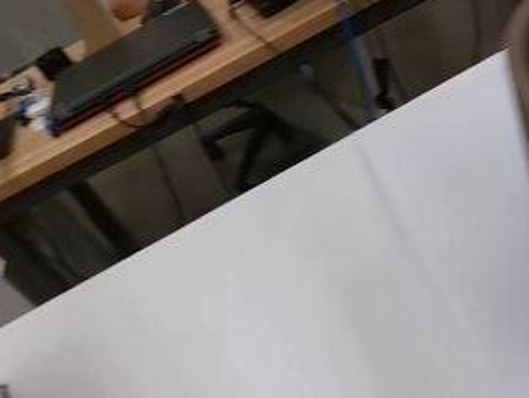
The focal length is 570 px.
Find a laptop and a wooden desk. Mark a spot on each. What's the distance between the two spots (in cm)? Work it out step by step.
Laptop: pixel (130, 57), depth ≈ 104.2 cm
Wooden desk: pixel (182, 81), depth ≈ 95.6 cm
Difference across the image ≈ 12.1 cm
Depth difference = 104.2 − 95.6 = 8.6 cm
Straight-line distance = √(difference across the image² + depth difference²) = √(12.1² + 8.6²) = 14.8 cm
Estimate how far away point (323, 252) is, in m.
0.454
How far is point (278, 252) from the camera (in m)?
0.477
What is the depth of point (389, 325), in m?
0.384
